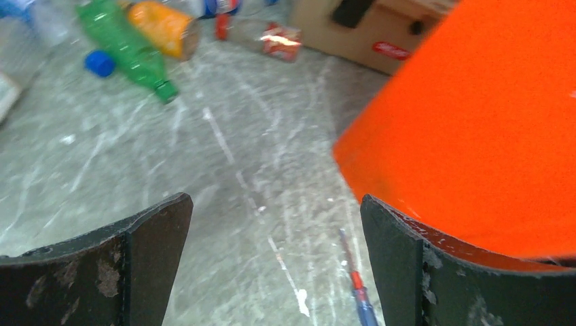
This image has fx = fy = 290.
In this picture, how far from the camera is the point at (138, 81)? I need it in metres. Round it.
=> Its depth is about 0.40 metres.
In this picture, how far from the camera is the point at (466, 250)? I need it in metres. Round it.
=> Its depth is about 0.08 metres.
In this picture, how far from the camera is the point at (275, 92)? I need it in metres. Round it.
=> Its depth is about 0.51 metres.
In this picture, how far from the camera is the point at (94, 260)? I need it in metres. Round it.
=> Its depth is about 0.07 metres.
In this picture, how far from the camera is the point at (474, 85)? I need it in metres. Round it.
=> Its depth is about 0.27 metres.
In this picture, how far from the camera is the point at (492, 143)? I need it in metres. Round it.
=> Its depth is about 0.27 metres.
